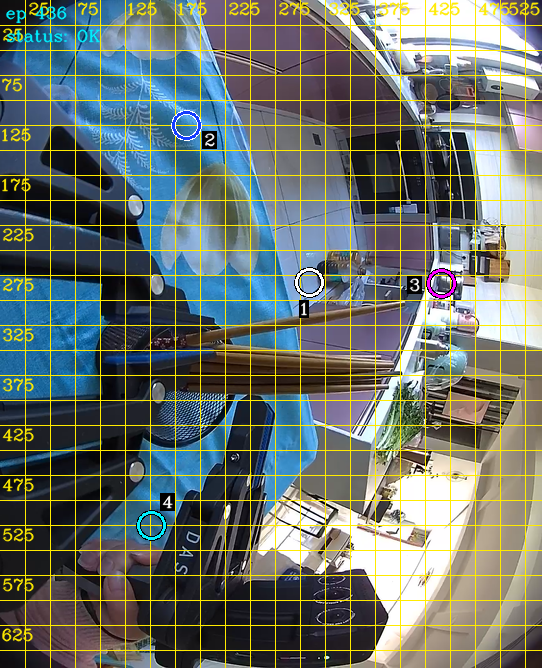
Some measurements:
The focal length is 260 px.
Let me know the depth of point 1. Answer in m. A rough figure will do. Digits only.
1.7
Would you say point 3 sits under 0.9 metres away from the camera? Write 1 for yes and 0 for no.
0
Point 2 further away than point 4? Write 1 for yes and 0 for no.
0
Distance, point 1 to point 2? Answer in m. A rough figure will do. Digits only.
1.6
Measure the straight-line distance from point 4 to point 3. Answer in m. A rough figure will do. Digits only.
2.1
